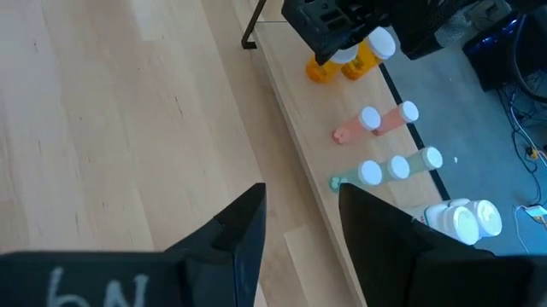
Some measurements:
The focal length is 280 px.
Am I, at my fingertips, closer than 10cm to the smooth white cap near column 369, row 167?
no

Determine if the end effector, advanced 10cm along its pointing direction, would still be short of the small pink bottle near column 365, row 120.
yes

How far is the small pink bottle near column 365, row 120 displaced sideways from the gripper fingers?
right: 9.2cm

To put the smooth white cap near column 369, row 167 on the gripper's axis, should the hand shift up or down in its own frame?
down

